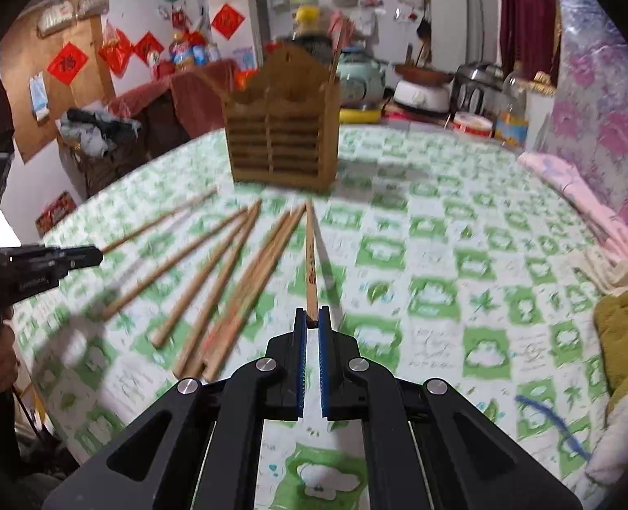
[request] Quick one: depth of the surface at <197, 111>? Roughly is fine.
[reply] around 60 inches
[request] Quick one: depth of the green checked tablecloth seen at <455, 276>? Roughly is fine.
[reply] around 8 inches
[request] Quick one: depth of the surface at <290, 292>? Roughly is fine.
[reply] around 8 inches
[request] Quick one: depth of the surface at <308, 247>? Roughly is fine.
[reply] around 9 inches
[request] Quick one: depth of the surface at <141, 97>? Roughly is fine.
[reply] around 50 inches
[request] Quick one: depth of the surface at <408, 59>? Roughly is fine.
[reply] around 66 inches
